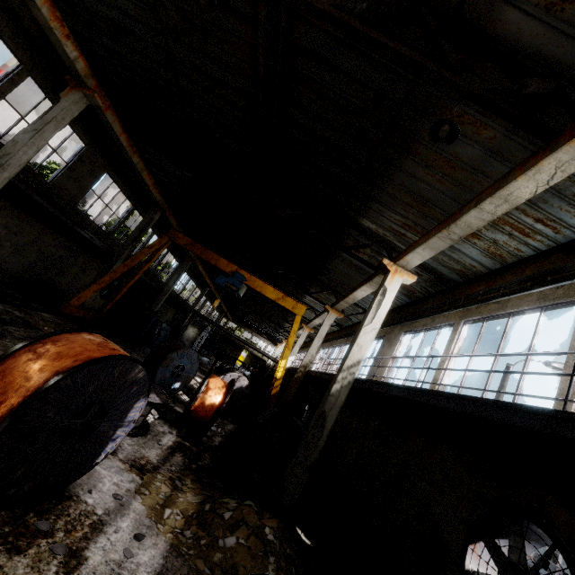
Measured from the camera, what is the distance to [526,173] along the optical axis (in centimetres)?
481

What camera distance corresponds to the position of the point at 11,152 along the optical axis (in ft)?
29.2

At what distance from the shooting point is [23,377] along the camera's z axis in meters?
3.38

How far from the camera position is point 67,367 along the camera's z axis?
11.6 feet

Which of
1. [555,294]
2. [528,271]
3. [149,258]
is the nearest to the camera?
[555,294]

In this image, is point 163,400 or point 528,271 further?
point 528,271

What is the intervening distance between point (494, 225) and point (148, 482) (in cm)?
1053

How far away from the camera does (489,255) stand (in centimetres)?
928

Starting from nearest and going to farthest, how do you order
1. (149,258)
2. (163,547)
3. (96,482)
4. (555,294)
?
1. (163,547)
2. (96,482)
3. (555,294)
4. (149,258)

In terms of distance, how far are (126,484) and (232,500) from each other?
1978mm

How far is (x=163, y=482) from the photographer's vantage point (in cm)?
580

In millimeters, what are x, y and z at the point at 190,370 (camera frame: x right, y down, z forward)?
(-4093, 3489, 12070)

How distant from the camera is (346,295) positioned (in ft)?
48.3

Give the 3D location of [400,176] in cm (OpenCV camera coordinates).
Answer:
(335, -329, 853)

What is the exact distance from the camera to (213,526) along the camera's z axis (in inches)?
194

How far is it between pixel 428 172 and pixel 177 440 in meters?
10.2

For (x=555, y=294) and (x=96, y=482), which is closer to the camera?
(x=96, y=482)

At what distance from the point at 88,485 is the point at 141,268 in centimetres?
1418

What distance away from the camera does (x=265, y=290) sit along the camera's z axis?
16875 millimetres

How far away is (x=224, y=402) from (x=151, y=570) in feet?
16.8

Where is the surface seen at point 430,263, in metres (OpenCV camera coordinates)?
(5.63, -0.94, 11.30)

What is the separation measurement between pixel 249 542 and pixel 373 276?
8946 mm
